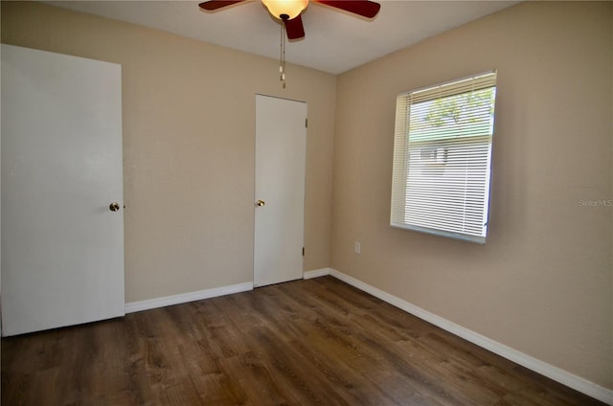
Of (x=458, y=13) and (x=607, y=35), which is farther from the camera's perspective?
(x=458, y=13)

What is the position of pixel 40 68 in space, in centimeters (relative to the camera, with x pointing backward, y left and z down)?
(-229, 192, -97)

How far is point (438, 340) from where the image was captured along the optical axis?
2.49m

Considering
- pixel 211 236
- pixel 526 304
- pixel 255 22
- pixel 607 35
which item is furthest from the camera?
pixel 211 236

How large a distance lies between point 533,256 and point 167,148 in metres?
3.03

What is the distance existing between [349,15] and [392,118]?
1.08 m

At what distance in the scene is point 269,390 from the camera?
73.6 inches

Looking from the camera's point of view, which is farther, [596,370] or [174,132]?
[174,132]

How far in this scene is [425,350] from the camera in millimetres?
2332

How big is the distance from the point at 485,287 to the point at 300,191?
2.11 m

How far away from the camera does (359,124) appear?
356 cm

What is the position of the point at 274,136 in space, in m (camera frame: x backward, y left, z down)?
(-3.48, 0.35, -0.73)

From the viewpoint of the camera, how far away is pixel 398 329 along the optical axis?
2.64 m

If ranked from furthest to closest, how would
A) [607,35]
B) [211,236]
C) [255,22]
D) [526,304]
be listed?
[211,236]
[255,22]
[526,304]
[607,35]

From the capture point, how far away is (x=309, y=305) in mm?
3086

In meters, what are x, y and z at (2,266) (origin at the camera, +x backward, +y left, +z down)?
(-2.27, 2.18, 0.46)

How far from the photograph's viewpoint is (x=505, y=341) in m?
2.28

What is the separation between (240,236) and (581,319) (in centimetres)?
280

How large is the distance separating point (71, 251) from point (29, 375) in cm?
88

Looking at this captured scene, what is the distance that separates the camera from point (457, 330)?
257 centimetres

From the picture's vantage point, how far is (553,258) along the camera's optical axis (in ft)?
6.66

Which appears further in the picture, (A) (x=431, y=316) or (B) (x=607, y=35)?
(A) (x=431, y=316)

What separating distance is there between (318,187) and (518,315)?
2.36 metres
